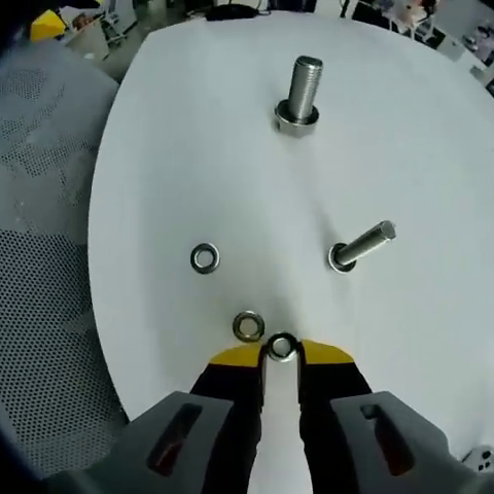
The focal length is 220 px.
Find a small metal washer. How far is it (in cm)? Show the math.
Position in the image: (205, 247)
Opposite edges: (205, 243), (205, 274)
Apparent size = 274 - 243 = 31 px
True size: about 2.0 cm
Depth = focal length * true size / apparent size = 220 * 2.0 / 31 = 14.2 cm
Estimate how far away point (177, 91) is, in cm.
17.5
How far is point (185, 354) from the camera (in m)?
0.118
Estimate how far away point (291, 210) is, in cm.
14.6
